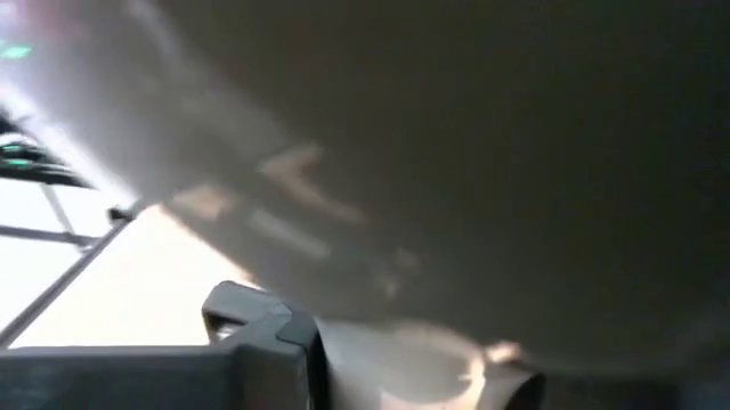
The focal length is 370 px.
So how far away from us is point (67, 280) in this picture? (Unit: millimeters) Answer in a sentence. The range from the camera to point (67, 280) is 378 mm.
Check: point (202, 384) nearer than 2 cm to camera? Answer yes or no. No.
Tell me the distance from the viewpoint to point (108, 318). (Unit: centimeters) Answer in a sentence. The range from the camera to point (108, 318) is 35.0 cm.
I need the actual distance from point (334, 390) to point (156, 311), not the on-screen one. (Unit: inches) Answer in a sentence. distance from point (334, 390) to point (156, 311) is roughly 14.4 in
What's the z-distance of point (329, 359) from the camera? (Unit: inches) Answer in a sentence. Point (329, 359) sits 2.6 in from the camera.
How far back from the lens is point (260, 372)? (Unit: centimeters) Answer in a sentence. Point (260, 372) sits 4.0 cm from the camera.
